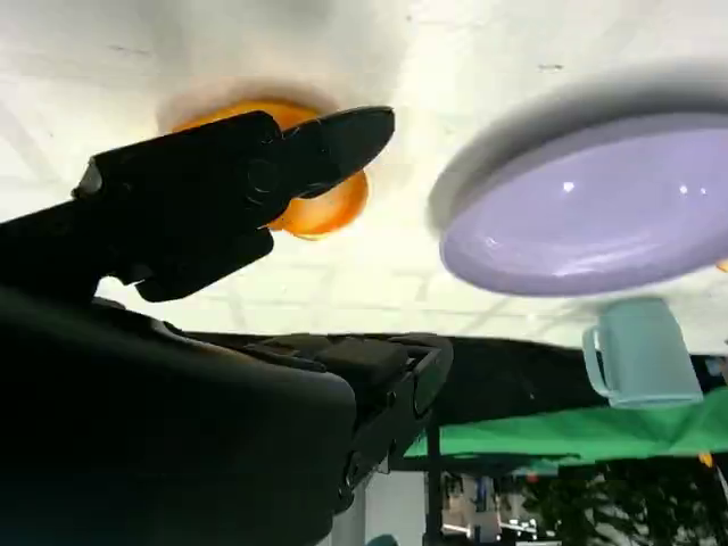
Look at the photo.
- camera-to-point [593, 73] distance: 192 mm
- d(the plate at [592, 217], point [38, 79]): 312 mm
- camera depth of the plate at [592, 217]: 292 mm
